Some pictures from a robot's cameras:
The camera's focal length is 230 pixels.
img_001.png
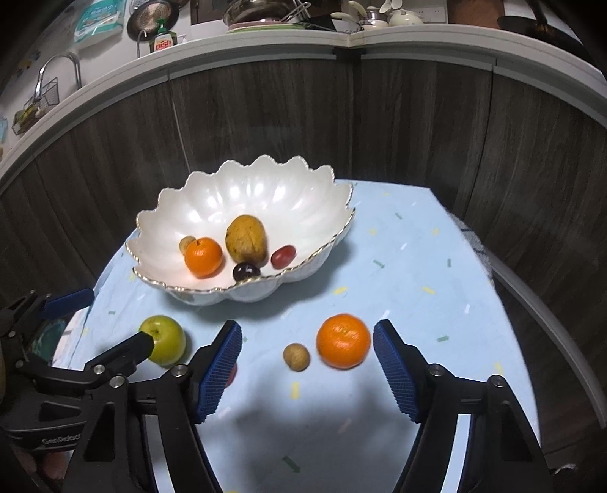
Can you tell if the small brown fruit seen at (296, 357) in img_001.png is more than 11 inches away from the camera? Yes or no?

No

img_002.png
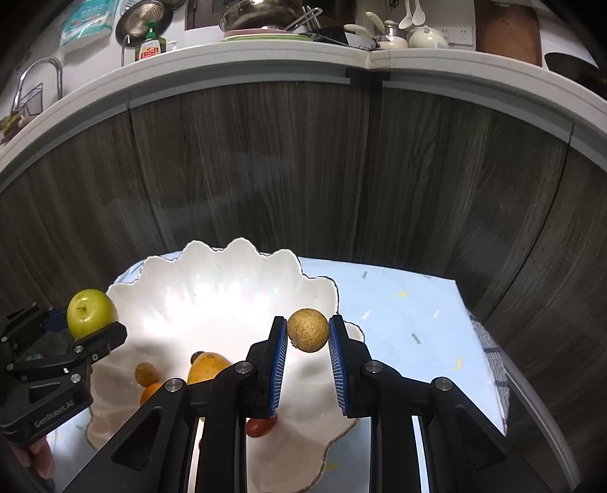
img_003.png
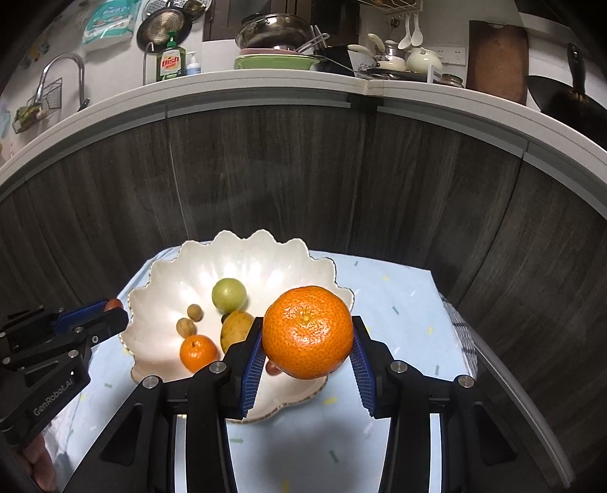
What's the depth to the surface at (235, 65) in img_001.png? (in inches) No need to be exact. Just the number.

14

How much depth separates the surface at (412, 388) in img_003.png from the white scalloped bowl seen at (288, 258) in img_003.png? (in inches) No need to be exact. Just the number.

11

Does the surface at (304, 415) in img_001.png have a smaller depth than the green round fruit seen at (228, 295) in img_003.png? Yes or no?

Yes

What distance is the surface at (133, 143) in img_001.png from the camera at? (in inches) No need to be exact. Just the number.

14

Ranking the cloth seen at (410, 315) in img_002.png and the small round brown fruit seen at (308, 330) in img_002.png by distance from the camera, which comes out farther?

cloth

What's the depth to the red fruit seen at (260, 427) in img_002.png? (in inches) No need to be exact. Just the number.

6

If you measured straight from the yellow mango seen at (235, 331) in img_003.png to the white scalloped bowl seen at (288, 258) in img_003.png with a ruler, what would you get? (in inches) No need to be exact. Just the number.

5

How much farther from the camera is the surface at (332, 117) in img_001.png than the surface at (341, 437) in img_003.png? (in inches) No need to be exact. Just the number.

13

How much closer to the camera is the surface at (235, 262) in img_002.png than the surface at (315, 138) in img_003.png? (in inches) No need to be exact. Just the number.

8

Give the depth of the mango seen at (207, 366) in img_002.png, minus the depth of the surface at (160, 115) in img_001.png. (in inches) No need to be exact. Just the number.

-7

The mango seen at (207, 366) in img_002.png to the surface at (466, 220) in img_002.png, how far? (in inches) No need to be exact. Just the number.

15

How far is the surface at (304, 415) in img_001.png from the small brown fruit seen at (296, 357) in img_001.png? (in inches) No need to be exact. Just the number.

2

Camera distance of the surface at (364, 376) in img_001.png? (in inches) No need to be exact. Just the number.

7

